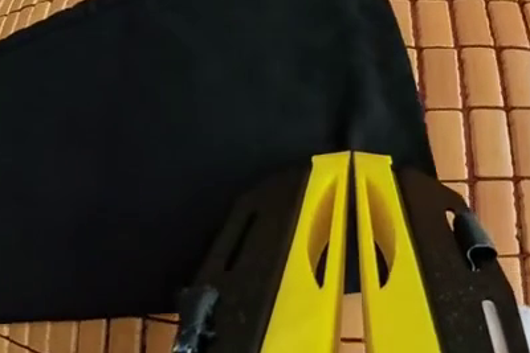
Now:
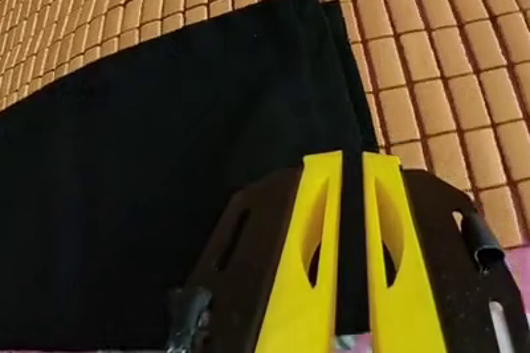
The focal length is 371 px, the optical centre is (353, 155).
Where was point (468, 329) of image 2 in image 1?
on the gripper
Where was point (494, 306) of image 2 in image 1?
on the gripper
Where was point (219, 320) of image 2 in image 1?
on the gripper
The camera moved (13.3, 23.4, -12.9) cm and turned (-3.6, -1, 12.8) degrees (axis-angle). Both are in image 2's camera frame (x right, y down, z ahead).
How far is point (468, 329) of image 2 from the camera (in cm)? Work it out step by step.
Same point in image 1: it moves with the camera, so can't triangulate
Depth: about 6.5 cm
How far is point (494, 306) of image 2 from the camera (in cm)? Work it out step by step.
Same point in image 1: it moves with the camera, so can't triangulate
Depth: about 7.0 cm
